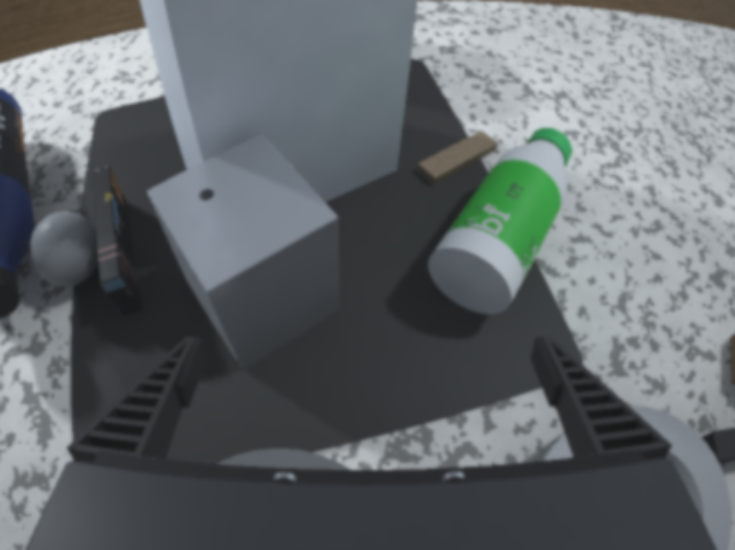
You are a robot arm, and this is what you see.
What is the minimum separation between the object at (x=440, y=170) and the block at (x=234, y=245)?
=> approx. 10.0cm
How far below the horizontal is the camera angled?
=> approx. 58°
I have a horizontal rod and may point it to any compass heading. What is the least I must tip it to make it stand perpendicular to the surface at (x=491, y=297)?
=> approx. 0°
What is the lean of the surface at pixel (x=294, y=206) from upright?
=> approx. 90°
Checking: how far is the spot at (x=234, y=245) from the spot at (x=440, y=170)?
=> approx. 16.7cm
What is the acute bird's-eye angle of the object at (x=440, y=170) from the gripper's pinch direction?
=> approx. 38°
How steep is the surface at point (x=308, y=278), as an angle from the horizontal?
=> approx. 90°
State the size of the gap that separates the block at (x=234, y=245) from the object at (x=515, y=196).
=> approx. 4.8cm
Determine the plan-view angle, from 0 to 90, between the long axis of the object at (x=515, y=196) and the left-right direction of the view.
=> approx. 57°
